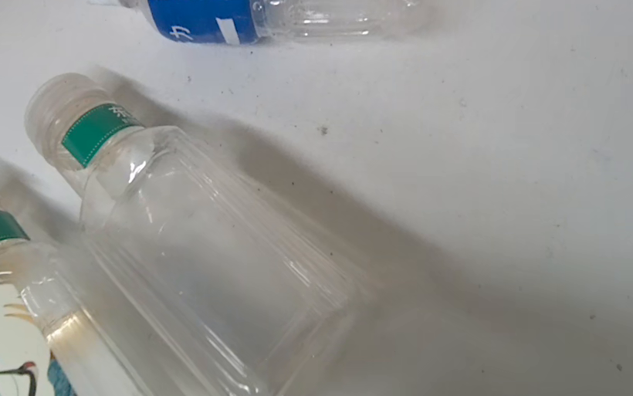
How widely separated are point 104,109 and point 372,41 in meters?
0.13

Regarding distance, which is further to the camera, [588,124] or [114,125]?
[588,124]

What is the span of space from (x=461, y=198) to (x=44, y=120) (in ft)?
0.60

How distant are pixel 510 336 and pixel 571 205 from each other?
5.7 cm

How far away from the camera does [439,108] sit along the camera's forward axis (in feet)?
0.80

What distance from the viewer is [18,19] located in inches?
10.48

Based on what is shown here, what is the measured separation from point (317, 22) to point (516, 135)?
9.8 cm

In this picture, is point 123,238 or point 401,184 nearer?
point 123,238

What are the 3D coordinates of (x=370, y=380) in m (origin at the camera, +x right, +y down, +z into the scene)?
(0.019, 0.067, 0.223)

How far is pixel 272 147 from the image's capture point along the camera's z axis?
244 mm

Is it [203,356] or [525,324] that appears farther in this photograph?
[525,324]

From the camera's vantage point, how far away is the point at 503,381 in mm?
222

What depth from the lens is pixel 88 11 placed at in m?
0.27

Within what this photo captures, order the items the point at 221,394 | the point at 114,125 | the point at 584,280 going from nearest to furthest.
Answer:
the point at 221,394
the point at 114,125
the point at 584,280

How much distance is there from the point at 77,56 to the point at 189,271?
153 millimetres

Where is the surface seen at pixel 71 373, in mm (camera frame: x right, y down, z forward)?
(-80, 53, 165)

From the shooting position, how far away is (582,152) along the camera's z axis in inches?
9.41

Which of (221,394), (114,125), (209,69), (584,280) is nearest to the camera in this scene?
(221,394)

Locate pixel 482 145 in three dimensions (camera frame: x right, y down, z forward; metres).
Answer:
(0.071, -0.023, 0.241)

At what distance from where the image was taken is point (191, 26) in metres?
0.22

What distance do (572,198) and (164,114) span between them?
18.4cm

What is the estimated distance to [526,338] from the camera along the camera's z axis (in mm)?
225

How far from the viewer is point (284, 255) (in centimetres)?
17.6
